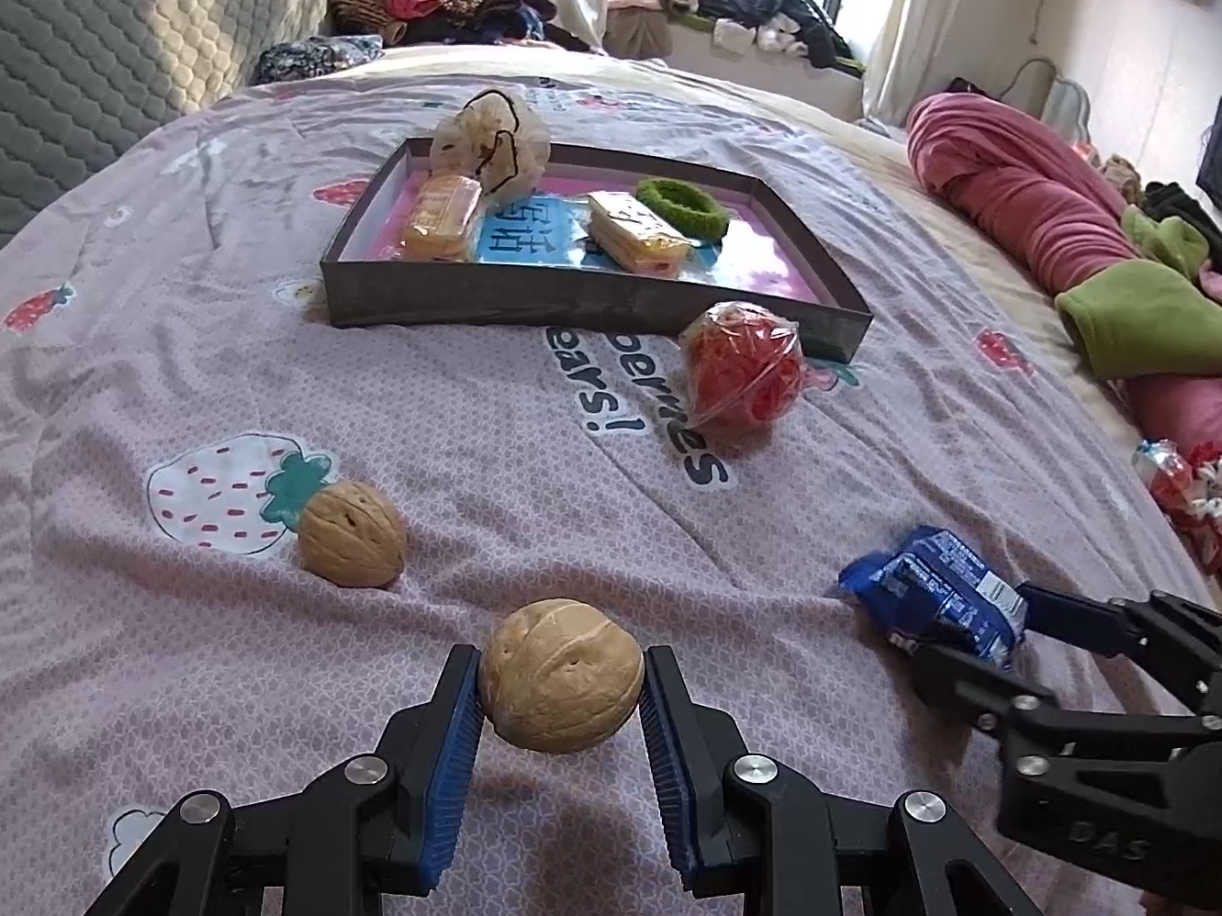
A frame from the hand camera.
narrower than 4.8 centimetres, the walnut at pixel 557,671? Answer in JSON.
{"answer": true}
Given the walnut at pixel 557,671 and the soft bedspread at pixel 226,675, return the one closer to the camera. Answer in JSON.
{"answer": "walnut"}
